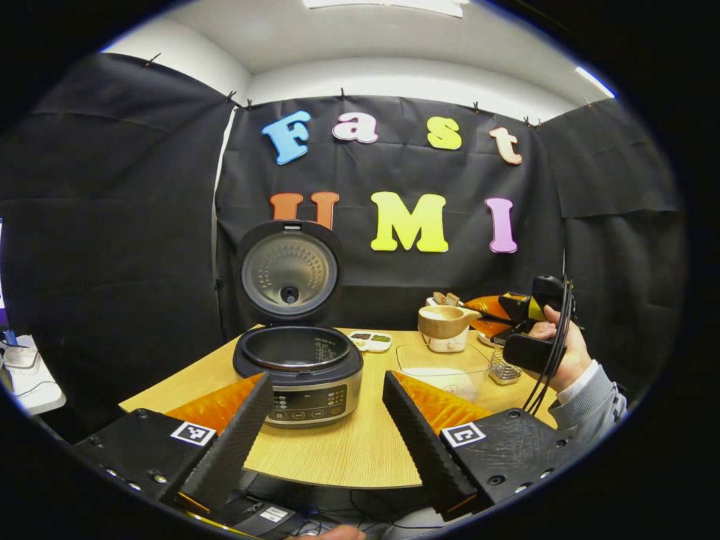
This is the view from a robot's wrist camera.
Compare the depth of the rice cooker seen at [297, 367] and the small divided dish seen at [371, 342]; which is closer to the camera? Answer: The rice cooker
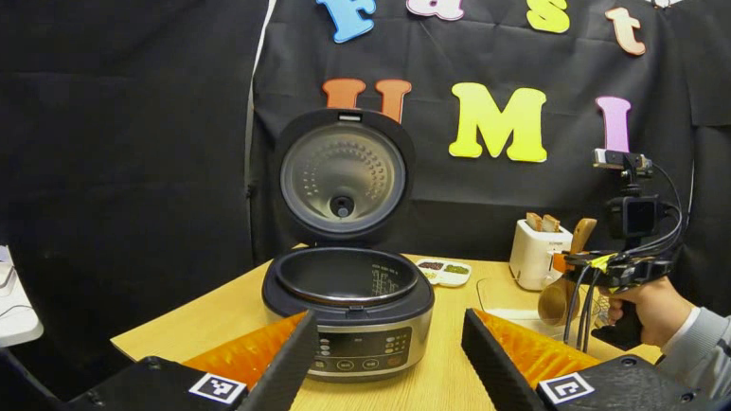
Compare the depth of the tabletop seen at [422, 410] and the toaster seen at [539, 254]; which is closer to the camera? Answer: The tabletop
